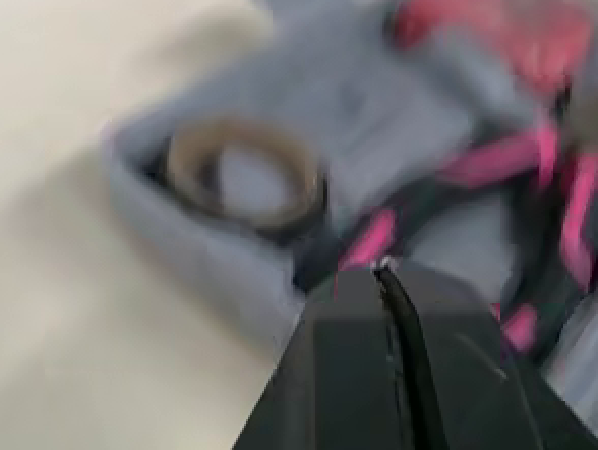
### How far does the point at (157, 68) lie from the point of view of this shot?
Depth: 24.9 cm.

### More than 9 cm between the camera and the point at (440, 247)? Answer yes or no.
Yes

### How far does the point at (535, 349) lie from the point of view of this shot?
I'd estimate 17.1 cm.

